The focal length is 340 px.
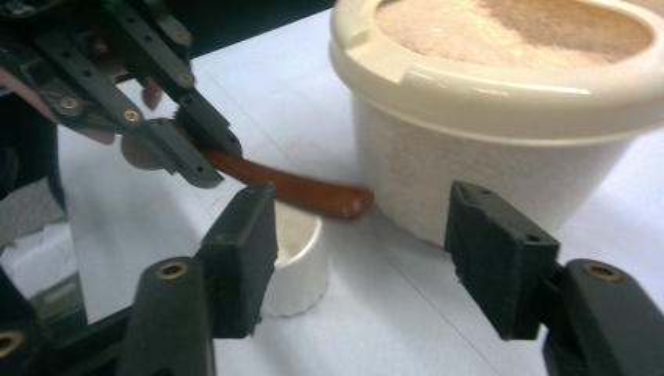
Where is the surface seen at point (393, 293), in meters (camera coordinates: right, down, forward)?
(0.044, 0.074, 0.237)

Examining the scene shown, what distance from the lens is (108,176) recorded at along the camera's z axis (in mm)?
341

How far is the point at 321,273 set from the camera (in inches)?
8.72

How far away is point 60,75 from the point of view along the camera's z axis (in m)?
0.142

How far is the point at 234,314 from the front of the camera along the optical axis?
7.2 cm

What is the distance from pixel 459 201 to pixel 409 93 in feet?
0.244

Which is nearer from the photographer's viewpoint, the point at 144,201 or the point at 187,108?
the point at 187,108

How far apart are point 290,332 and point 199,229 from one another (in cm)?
12.3

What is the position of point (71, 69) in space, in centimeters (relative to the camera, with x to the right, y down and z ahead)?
(-10.8, -4.9, 14.0)

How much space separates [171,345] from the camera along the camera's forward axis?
50 mm

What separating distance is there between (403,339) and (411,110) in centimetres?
14.6

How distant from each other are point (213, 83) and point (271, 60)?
0.088 meters

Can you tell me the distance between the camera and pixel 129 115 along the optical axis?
0.492ft

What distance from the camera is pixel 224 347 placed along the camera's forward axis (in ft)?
0.729

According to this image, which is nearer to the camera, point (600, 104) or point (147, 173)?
point (600, 104)

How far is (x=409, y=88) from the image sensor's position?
15.0 centimetres

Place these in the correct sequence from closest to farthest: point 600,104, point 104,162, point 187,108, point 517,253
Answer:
point 517,253
point 600,104
point 187,108
point 104,162

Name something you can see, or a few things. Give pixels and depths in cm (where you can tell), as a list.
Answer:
- spoon handle (303, 190)
- tub (501, 101): 13.6 cm
- cup (293, 262): 18.2 cm
